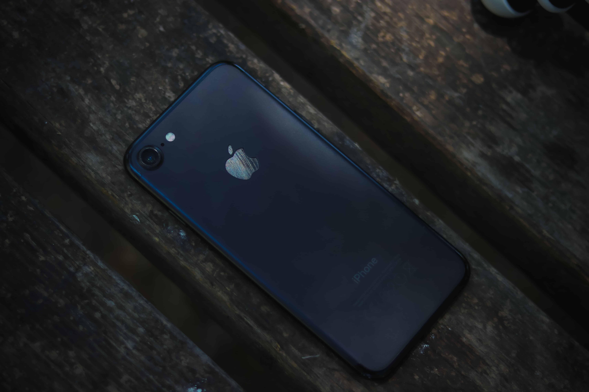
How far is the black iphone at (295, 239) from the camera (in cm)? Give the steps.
Edges: (167, 107), (427, 330)
Physical size across the view ≈ 14.3 cm
Size in pixels = √((427 − 167)² + (330 − 107)²) = 343 px
Focal length ≈ 1070 px
Distance = focal length × physical size ÷ size in pixels = 1070 × 14.3 ÷ 343 = 44.6 cm
